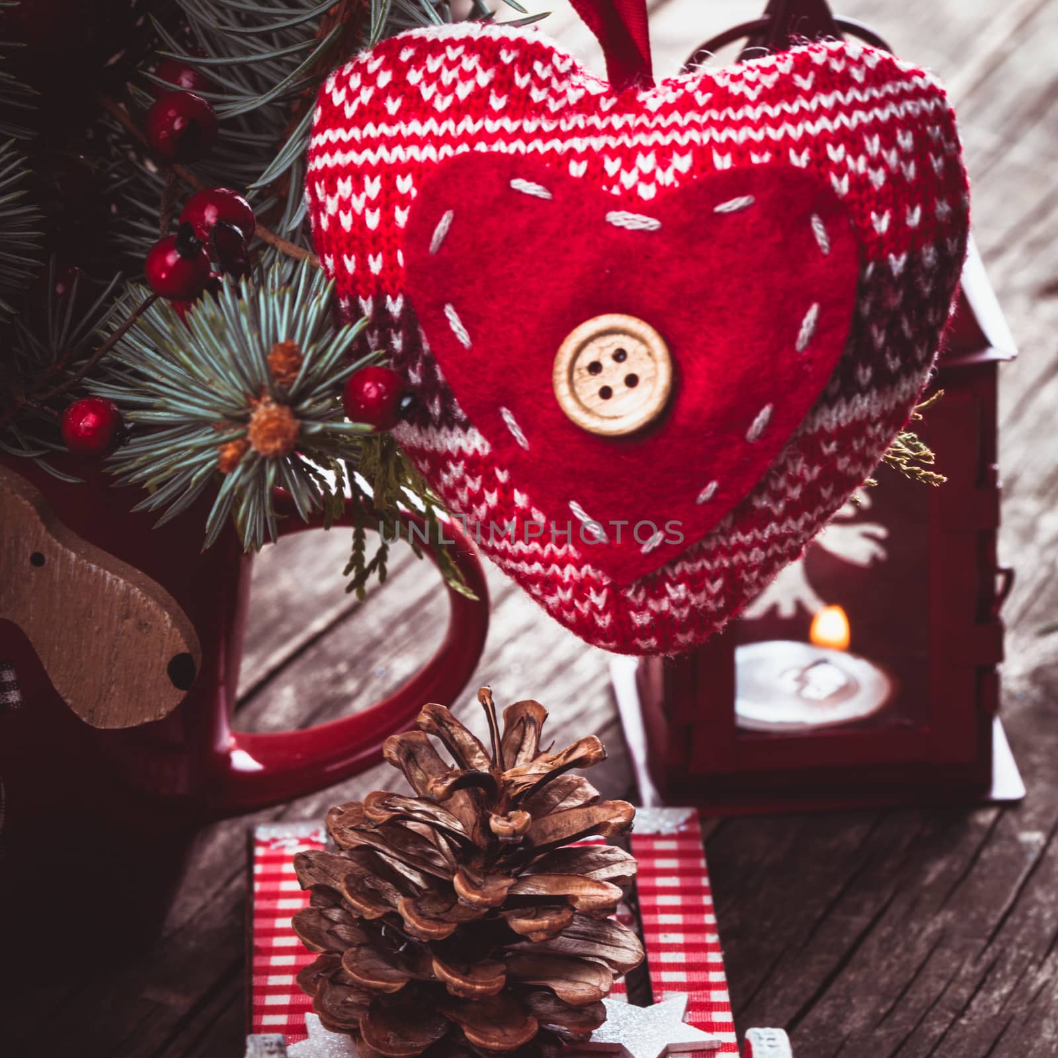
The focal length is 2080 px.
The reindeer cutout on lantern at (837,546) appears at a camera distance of 20.4 in.
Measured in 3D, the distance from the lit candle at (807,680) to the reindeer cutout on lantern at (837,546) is 1.5 in.
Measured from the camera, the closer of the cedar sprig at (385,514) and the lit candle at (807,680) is the cedar sprig.
